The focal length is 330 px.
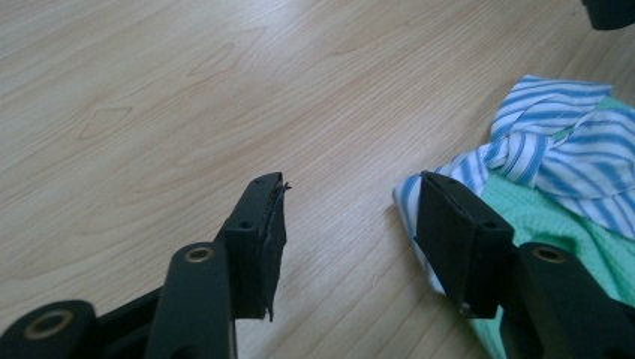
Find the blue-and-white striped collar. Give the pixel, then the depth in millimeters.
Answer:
(554,147), 151 millimeters

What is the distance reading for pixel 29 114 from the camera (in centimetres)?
18.3

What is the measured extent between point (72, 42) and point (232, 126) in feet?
0.42

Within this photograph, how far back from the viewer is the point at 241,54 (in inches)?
8.04

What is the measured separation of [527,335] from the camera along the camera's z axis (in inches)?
2.40

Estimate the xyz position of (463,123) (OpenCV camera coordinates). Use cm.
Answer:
(8.2, -3.2, 18.3)

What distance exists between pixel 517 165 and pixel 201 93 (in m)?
0.17

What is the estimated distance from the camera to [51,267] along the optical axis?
147mm

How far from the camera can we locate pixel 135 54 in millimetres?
204

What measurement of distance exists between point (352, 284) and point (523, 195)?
88 millimetres

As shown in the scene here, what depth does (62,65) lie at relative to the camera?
199 mm

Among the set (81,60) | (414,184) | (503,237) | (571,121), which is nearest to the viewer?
(503,237)

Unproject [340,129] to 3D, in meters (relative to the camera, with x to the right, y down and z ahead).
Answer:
(0.013, -0.028, 0.180)

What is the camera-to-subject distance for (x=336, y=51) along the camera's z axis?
20.6 centimetres

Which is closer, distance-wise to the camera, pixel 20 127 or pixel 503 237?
pixel 503 237

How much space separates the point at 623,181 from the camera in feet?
0.46

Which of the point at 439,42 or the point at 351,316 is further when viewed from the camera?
the point at 439,42

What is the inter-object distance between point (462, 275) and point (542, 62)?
19.5 cm
